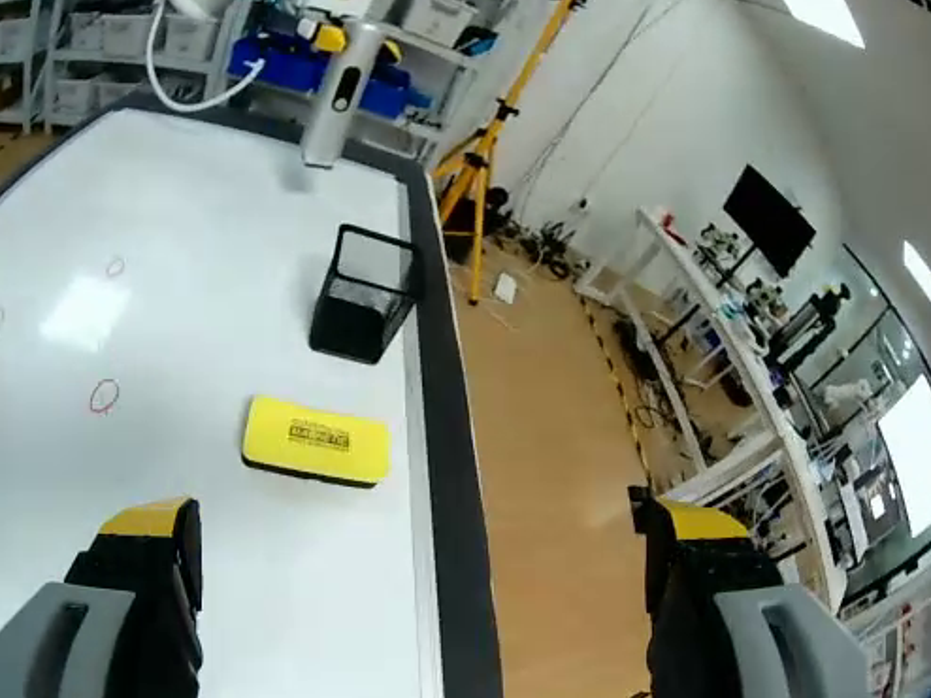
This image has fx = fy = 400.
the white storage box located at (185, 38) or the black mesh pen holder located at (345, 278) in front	The black mesh pen holder
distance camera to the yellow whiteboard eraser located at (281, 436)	26.5 cm
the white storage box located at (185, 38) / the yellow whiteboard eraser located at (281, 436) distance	205.6 cm
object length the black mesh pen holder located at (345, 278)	11.7 cm
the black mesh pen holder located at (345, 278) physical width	7.2 cm
